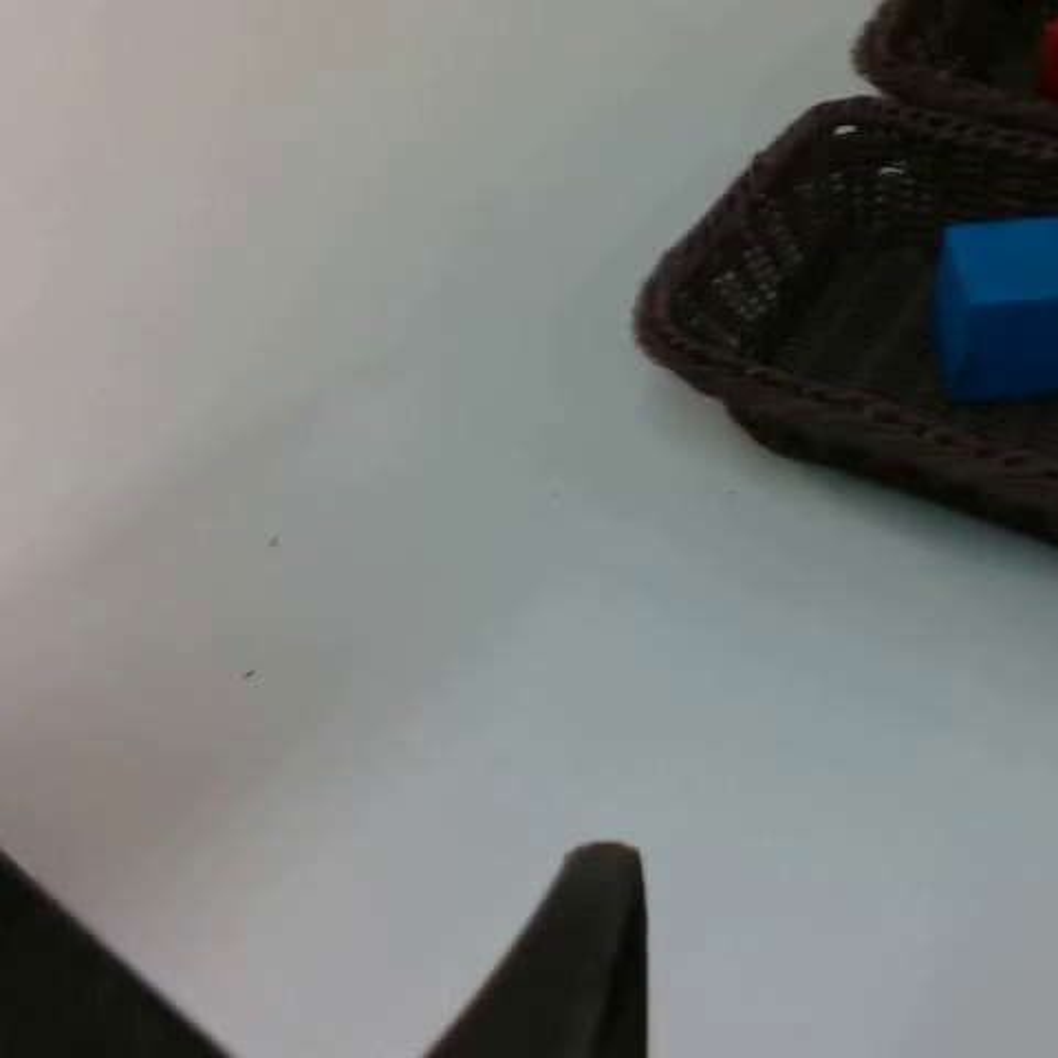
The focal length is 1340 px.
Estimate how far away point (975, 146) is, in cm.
58.7
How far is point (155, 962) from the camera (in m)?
0.426
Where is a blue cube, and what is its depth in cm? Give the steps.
Position in the image: (1017, 287)
Endpoints: (1008, 222), (1023, 395)
Size in pixels = √((1023 - 1008)² + (395 - 222)²) = 174 px
Physical size ≈ 6.9 cm
Depth = focal length × physical size / size in pixels = 1340 × 6.9 / 174 = 53.1 cm
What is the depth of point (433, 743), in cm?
47.4
